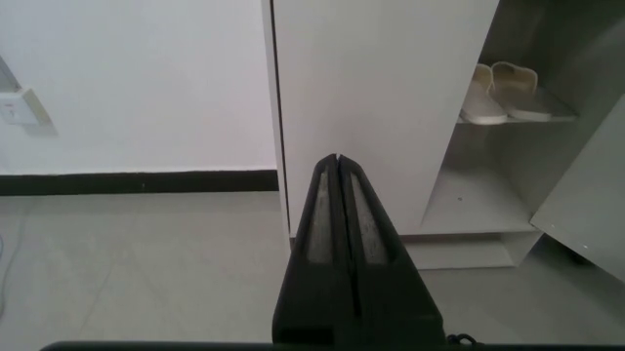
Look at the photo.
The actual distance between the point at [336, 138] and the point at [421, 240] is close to 16.2 inches.
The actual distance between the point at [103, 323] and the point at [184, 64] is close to 20.8 inches.
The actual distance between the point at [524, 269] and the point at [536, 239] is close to 5.1 inches.
